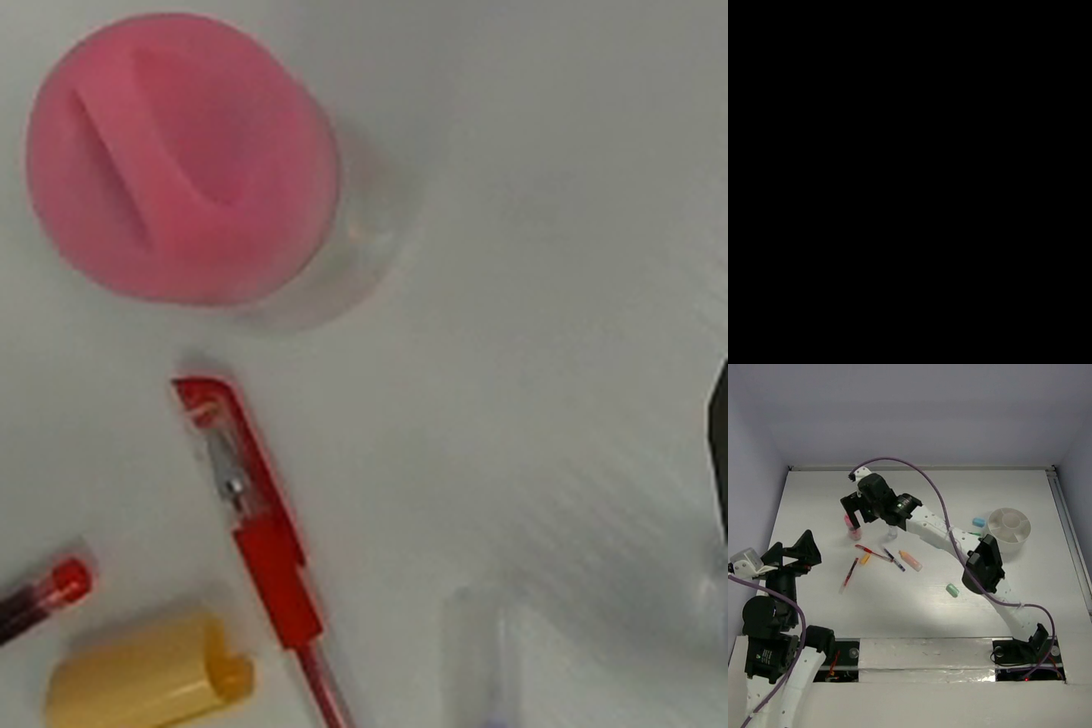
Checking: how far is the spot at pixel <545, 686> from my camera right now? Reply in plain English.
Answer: The spot at pixel <545, 686> sits about 298 mm away.
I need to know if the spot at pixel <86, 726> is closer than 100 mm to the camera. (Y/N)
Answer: N
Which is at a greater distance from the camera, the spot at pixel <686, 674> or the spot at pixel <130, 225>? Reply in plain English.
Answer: Looks like the spot at pixel <686, 674>.
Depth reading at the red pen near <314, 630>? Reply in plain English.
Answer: Maybe 299 mm.
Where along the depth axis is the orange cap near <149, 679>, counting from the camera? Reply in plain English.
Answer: That's 292 mm.
